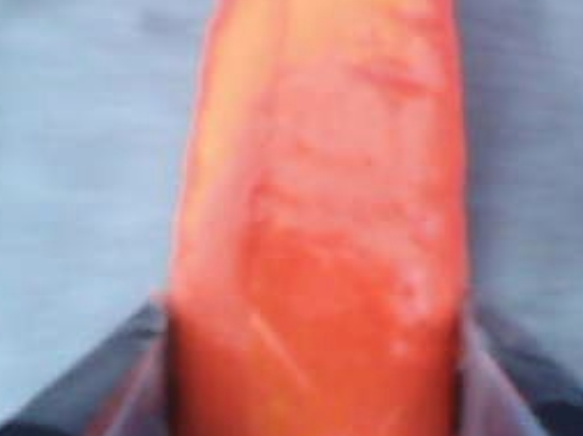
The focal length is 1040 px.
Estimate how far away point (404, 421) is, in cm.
12.0
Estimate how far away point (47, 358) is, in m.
0.181
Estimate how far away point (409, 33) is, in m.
0.130
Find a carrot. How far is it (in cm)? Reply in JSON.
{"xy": [314, 296], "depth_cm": 12.0}
